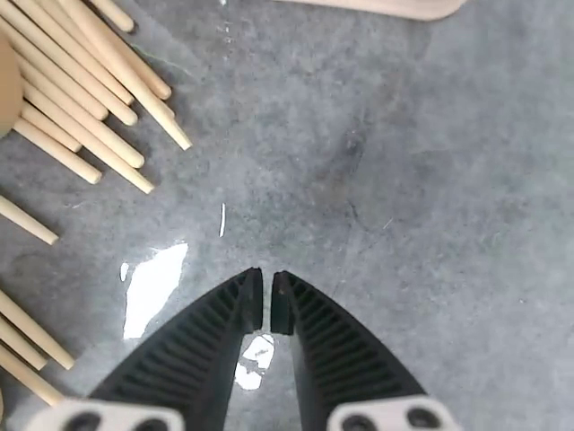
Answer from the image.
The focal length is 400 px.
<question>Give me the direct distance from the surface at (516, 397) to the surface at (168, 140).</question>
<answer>189 mm.</answer>
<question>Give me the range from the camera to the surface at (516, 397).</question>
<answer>183 mm.</answer>
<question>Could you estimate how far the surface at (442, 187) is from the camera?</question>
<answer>167 mm.</answer>
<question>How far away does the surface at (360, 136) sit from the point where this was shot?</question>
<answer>163 mm.</answer>
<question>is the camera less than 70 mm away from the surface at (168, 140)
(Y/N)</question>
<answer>N.</answer>
